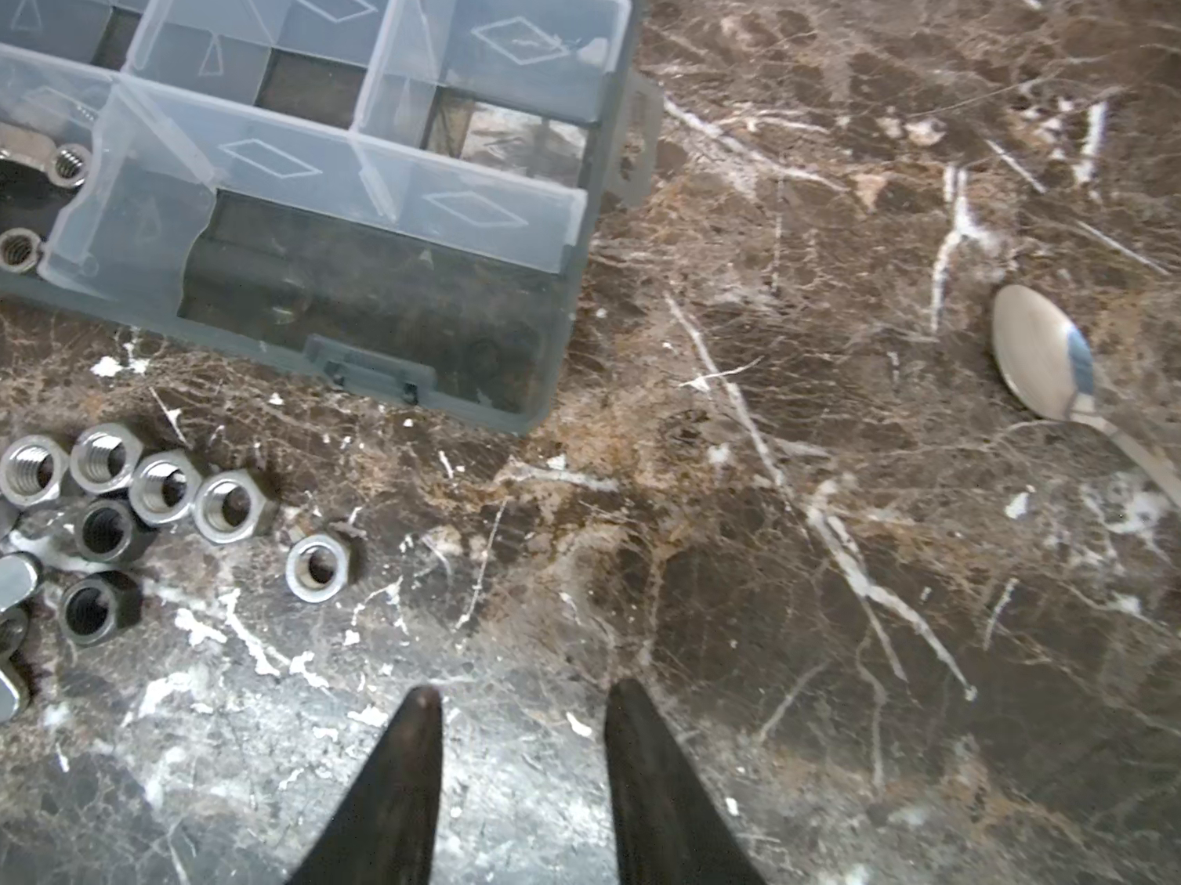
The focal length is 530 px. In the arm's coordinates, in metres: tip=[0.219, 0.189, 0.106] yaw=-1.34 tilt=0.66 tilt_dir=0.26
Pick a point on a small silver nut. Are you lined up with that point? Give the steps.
Small silver nut: pixel (110, 446)
Where the gripper would land if it went straight down: (527, 616)
Offset right in the image ≈ -0.154 m
Offset up in the image ≈ 0.058 m
Image right, in the arm's axes = (cos(yaw), sin(yaw)) = (cos(-1.34), sin(-1.34)) = (0.229, -0.973)
Image up, in the arm's axes = (-sin(yaw), cos(yaw)) = (0.973, 0.229)
Move = offset right × image right + offset up × image up = -0.154 × (0.229, -0.973) + 0.058 × (0.973, 0.229) = (0.021, 0.163) m
Target = tip + move = (0.219, 0.189) + (0.021, 0.163) = (0.240, 0.352) m
Distance to move = √(0.021² + 0.163²) = 0.164 m
Lined up (within 0.02 m)? 0.164 ≥ 0.02, so no
